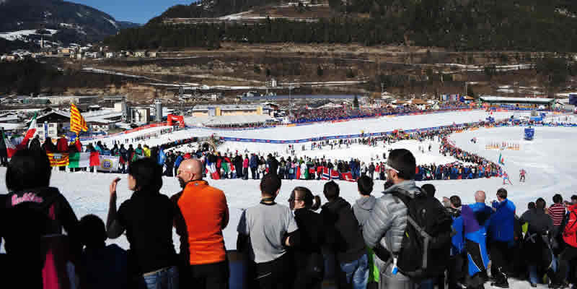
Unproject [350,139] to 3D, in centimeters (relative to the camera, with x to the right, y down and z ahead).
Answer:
(479, -36, 3772)

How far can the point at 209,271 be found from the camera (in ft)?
11.8

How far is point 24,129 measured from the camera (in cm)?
3806

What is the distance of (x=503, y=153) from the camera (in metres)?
33.6

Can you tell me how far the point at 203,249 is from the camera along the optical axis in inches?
141

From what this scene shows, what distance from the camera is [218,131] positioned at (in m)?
40.0

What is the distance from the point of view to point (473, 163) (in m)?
26.4

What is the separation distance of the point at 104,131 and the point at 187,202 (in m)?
37.7

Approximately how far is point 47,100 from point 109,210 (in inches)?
3228

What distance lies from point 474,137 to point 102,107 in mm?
49531

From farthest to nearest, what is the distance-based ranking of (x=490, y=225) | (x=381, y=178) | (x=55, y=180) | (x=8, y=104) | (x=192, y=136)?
(x=8, y=104) → (x=192, y=136) → (x=381, y=178) → (x=55, y=180) → (x=490, y=225)

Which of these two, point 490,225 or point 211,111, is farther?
point 211,111

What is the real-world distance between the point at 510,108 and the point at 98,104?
59.1 metres

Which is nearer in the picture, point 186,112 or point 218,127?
point 218,127

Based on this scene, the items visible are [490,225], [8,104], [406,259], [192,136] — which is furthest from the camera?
[8,104]

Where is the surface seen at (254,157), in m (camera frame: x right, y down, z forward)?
(-1.18, 0.43, 16.66)

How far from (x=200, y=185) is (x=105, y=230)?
733 mm

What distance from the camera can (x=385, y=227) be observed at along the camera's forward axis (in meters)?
3.28

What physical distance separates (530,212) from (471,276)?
135cm

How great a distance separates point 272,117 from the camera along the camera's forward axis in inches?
2143

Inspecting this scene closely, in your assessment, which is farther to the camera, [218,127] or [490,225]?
[218,127]

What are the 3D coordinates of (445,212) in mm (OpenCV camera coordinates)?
(1087, 467, 3365)

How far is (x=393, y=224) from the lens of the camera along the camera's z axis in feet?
10.8
